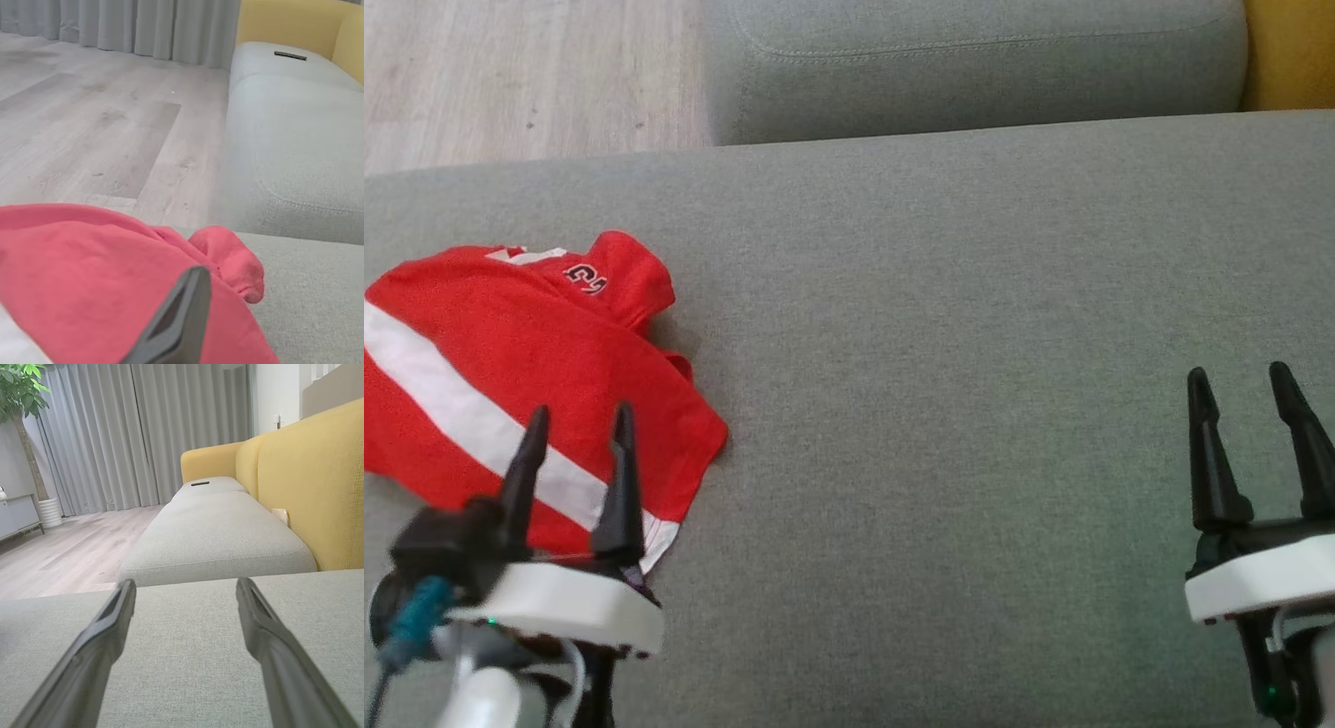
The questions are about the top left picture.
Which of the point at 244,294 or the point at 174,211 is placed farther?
the point at 174,211

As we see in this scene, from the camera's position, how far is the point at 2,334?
209 millimetres

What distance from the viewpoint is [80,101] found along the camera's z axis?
2269mm

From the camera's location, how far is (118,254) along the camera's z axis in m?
0.243

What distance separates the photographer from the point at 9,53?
3.095 metres

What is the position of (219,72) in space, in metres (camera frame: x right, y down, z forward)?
(0.303, -0.838, 3.485)

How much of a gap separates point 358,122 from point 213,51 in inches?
110.86

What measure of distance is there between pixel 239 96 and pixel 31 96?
119.5cm

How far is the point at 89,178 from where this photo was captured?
146.2 centimetres

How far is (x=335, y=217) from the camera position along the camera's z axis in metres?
0.640

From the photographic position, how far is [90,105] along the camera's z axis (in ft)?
7.250

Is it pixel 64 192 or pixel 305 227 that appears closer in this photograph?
pixel 305 227

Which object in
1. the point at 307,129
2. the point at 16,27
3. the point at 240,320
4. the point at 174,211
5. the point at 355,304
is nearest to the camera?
the point at 240,320

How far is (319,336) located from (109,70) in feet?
9.478

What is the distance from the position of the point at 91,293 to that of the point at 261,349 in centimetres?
9.2

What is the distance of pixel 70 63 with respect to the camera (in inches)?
119.67

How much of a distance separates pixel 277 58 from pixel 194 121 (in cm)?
50.3

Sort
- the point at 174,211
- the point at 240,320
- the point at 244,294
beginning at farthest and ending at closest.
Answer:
the point at 174,211
the point at 244,294
the point at 240,320

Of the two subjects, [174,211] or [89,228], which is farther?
[174,211]

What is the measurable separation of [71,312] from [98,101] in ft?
7.117

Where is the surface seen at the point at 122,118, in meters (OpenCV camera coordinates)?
(-0.249, -0.278, 2.085)

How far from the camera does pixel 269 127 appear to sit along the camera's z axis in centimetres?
94.7

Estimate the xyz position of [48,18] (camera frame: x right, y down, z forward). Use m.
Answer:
(-0.960, -1.211, 3.726)
